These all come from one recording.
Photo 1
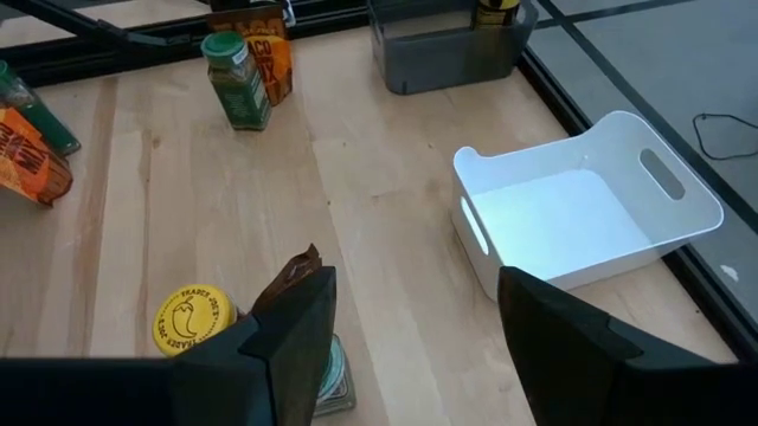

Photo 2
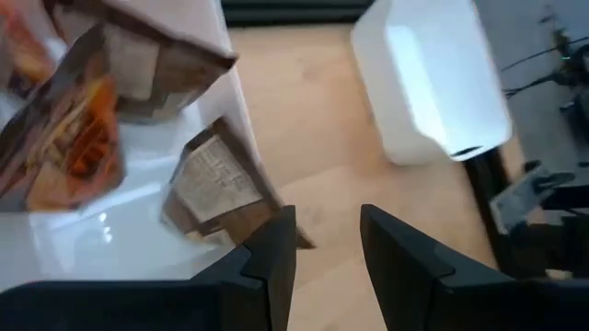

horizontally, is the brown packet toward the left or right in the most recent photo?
Left.

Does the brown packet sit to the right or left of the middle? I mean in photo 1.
Left.

